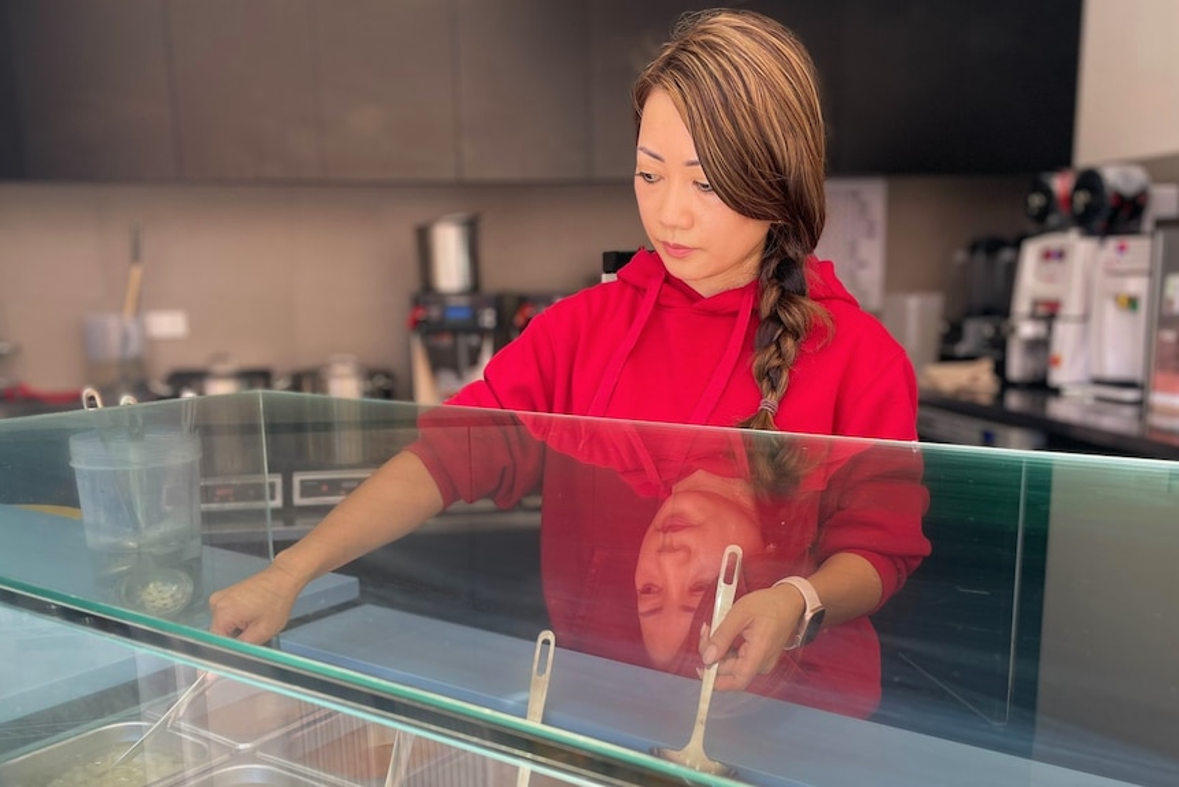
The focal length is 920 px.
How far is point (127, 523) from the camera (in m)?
0.816
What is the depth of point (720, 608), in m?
0.544
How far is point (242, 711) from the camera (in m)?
0.777
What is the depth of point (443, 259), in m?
3.094
